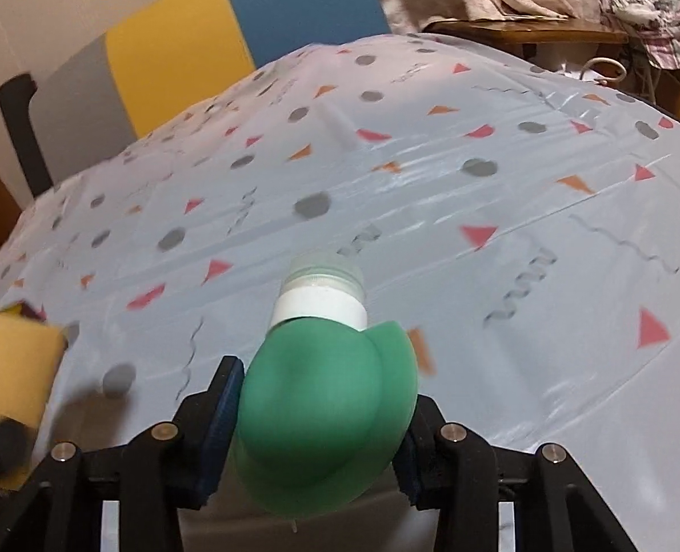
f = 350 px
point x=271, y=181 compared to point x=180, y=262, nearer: point x=180, y=262
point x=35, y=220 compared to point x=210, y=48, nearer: point x=35, y=220
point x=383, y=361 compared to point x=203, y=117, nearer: point x=383, y=361
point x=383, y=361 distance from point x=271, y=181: 270 mm
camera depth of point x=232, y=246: 269 mm
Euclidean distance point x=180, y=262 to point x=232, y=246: 49 mm
